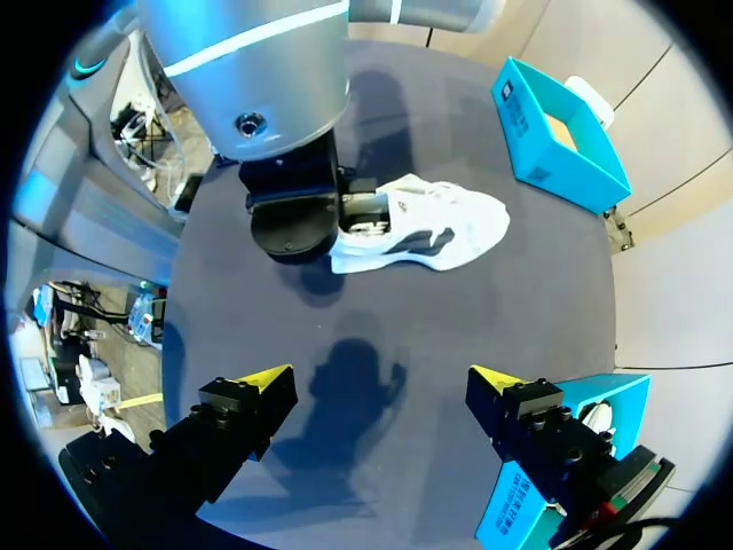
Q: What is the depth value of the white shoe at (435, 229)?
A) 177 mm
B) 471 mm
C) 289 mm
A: C
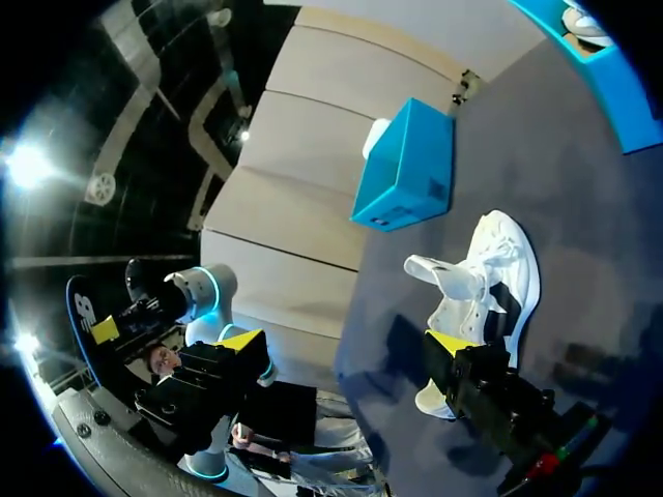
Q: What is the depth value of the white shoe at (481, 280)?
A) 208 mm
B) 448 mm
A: A
